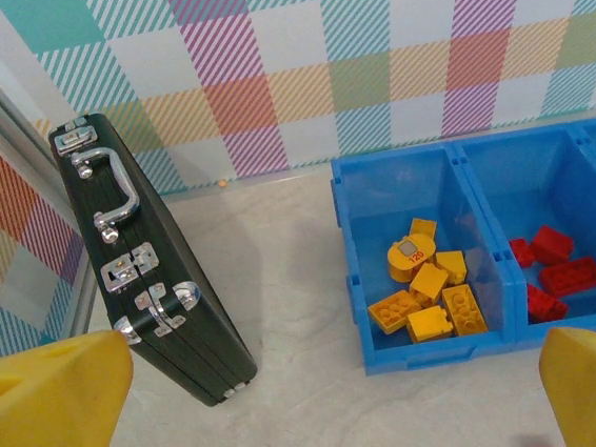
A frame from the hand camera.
Would moving the gripper left in the camera's view bring it closer to the orange-yellow brick located at x=390, y=312?
no
If the gripper must avoid moving toward the orange-yellow brick located at x=390, y=312, should it shift left or right in the camera image?
left
